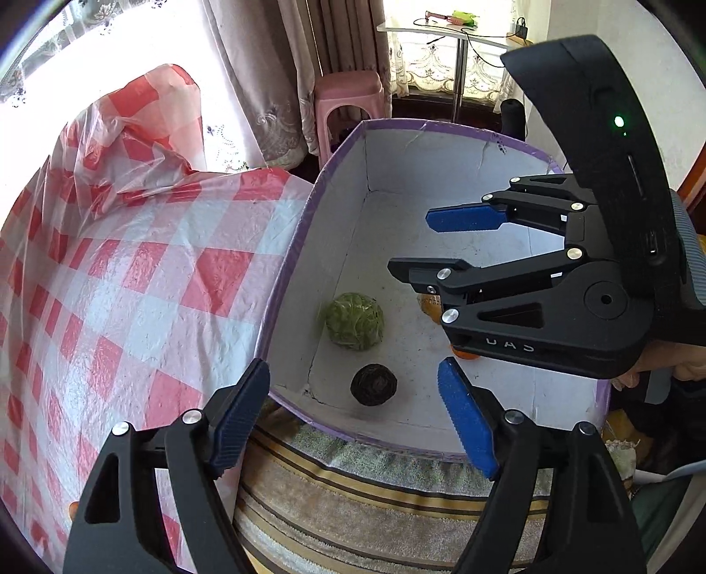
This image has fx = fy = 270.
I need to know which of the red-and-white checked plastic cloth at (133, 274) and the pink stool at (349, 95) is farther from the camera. It would be the pink stool.
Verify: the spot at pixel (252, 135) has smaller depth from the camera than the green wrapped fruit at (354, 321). no
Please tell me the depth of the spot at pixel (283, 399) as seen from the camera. Estimated at 148 millimeters.
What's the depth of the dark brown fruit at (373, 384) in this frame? Roughly 234 millimeters.
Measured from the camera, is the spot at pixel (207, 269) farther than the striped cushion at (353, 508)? yes
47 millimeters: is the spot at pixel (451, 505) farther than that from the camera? yes
